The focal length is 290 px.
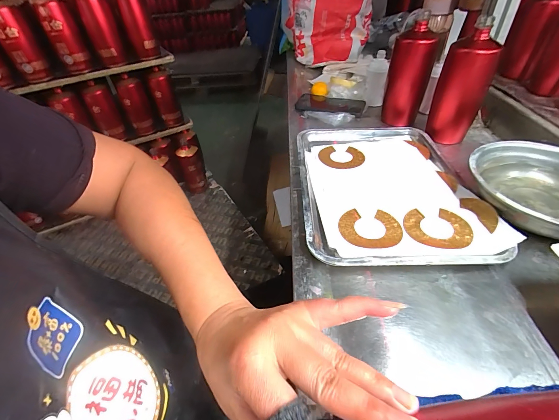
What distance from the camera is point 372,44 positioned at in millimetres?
1294

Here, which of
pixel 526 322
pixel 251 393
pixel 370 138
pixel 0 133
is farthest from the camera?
pixel 370 138

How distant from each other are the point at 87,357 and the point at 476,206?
0.469 m

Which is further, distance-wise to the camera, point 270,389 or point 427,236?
point 427,236

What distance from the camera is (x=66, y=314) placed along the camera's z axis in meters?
0.182

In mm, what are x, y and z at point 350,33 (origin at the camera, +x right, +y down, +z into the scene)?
(233, -576, 940)

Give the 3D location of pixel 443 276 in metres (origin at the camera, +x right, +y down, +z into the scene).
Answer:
(0.194, 0.079, 0.340)

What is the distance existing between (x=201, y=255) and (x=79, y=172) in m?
0.130

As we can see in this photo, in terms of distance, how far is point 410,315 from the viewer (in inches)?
12.08

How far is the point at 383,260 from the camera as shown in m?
0.338

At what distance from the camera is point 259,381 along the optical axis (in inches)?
6.39

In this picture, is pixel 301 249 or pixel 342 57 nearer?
pixel 301 249

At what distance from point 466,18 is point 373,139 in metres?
0.386

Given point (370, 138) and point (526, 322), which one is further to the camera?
point (370, 138)

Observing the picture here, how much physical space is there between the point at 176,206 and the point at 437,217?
1.146 ft

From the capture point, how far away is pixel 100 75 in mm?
868

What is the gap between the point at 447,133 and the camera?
0.587 meters

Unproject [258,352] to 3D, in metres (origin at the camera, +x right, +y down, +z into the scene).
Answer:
(-0.013, 0.084, 0.171)

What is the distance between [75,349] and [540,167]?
627mm

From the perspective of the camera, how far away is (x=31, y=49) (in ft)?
2.538

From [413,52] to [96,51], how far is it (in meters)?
0.868

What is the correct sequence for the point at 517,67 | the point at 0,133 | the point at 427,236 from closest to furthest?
the point at 0,133
the point at 427,236
the point at 517,67

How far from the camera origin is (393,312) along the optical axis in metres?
0.193
